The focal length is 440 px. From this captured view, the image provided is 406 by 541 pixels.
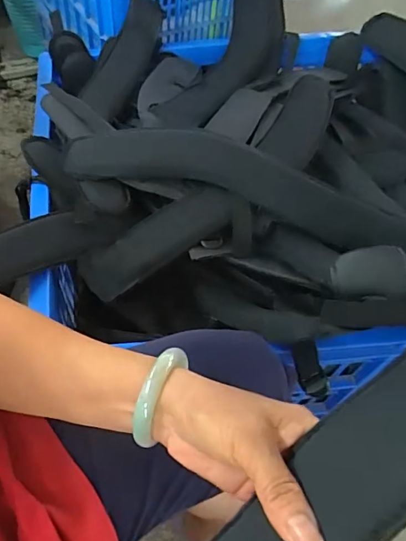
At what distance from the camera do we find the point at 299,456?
0.856 feet

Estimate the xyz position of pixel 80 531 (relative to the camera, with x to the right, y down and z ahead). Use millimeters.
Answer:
(-93, 196, 317)

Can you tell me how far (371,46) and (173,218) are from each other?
0.571 metres

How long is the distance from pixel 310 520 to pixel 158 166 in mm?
462

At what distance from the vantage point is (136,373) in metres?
0.295

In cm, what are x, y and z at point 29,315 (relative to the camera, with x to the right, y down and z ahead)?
(-13.5, 3.5, 32.9)

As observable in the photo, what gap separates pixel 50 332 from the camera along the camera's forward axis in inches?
12.52

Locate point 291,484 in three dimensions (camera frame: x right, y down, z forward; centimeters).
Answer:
(4.5, 11.4, 23.8)

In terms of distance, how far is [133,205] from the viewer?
0.582 m

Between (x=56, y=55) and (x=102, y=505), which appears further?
(x=56, y=55)

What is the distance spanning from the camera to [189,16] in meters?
0.904

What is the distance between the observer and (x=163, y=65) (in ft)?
2.595

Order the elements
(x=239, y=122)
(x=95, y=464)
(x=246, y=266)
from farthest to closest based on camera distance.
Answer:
(x=239, y=122)
(x=246, y=266)
(x=95, y=464)

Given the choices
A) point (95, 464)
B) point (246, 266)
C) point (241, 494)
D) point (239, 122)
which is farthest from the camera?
point (239, 122)

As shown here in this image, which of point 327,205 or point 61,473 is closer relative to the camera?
point 61,473

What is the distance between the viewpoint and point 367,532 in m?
0.225

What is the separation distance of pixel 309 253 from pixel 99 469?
370 millimetres

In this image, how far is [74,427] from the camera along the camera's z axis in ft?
1.063

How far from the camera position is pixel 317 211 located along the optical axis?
57.6 centimetres

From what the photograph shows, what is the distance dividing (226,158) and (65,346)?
1.200 ft

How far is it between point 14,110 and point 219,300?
43.17 inches

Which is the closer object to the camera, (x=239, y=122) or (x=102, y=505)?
(x=102, y=505)

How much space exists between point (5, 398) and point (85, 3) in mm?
878
